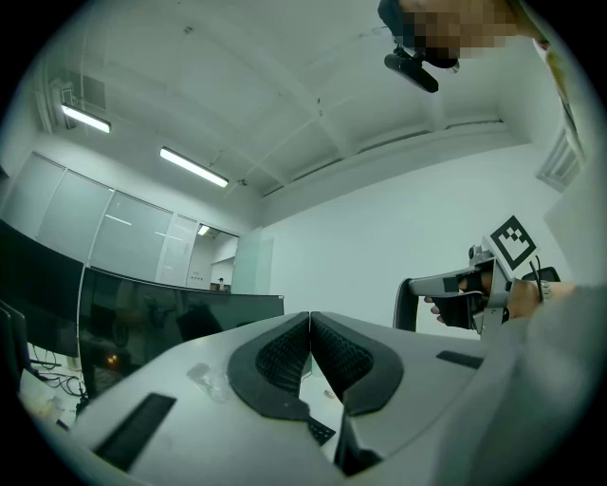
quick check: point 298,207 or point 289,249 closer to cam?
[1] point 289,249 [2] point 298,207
1

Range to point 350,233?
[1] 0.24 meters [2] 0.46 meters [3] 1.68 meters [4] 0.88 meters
3

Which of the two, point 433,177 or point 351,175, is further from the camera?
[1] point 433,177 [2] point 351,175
2

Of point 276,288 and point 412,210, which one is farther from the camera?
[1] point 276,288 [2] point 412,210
1

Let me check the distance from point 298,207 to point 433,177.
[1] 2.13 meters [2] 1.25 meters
1

